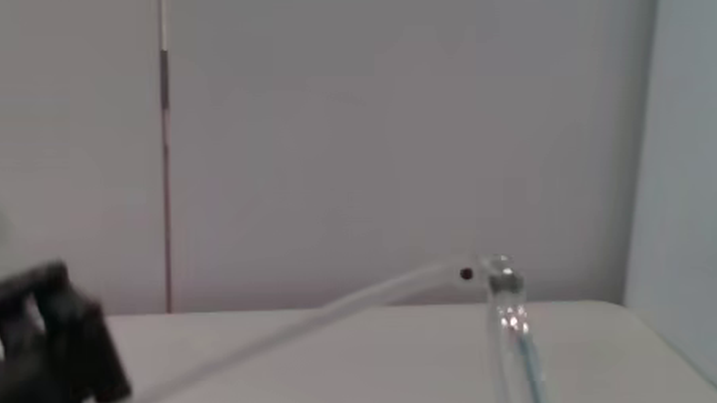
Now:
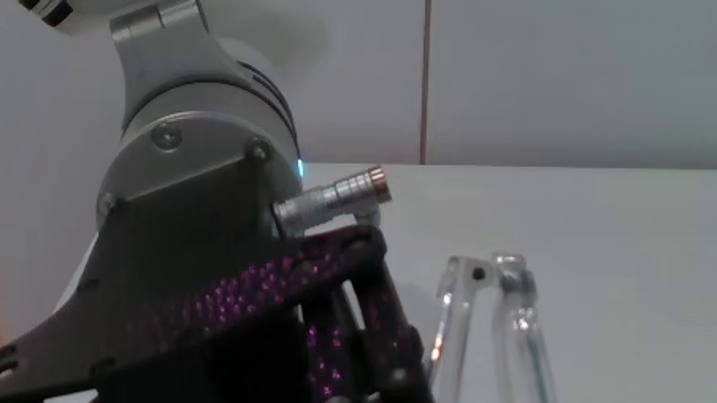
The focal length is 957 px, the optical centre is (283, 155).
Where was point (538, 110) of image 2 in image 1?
[271, 257]
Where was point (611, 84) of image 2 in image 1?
[333, 232]
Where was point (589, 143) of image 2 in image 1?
[318, 287]
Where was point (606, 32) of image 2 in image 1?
[325, 185]
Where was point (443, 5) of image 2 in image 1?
[179, 162]
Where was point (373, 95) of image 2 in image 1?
[116, 249]
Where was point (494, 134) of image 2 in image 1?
[232, 281]
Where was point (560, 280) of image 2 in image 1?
out of view
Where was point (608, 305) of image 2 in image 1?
out of view
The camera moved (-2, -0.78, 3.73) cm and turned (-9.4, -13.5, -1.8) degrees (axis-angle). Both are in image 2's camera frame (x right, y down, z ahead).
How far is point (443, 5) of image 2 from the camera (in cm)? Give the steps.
Same point in image 1: (179, 162)
Lens distortion: small
Without the rotation = (179, 162) rotated by (9.4, 13.5, 1.8) degrees = (409, 3)
Disparity in x = 409 - 443 = -34 px
Pixels from centre = 409 - 283 = 126 px
Depth = (focal length * move right - pixels from centre * move ahead) / disparity = (957 * (-2) - 126 * 3.73) / (-34) = (-1914 - 469.98) / (-34) = -2383.98 / (-34) = 70.1 cm
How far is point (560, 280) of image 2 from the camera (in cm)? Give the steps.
Same point in image 1: out of view, so can't triangulate
Estimated depth: about 59.6 cm
